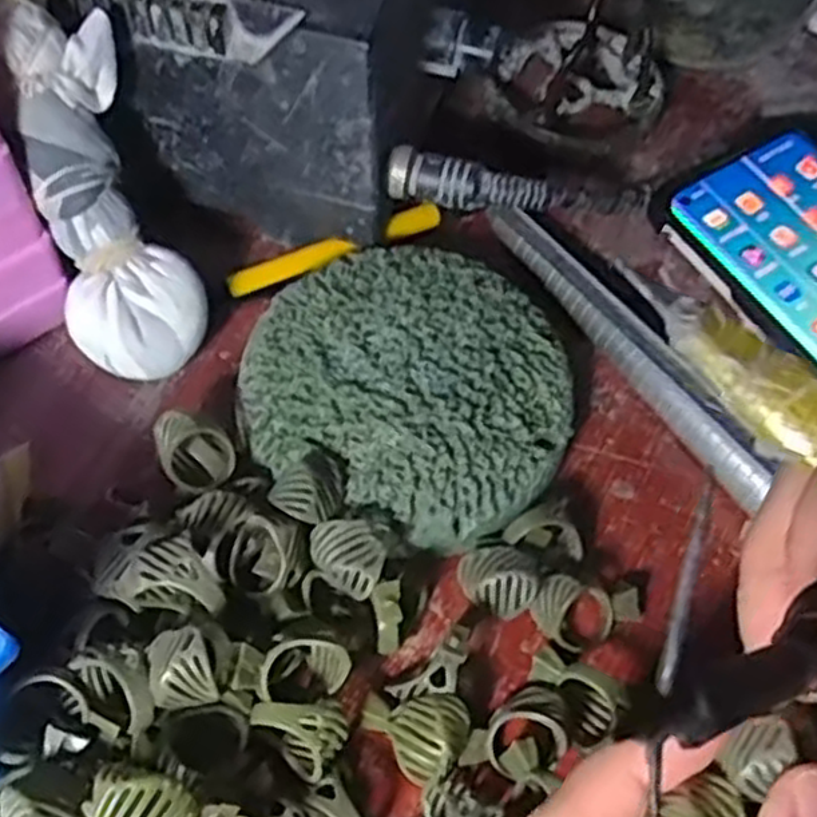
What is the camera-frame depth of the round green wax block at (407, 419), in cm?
29.0
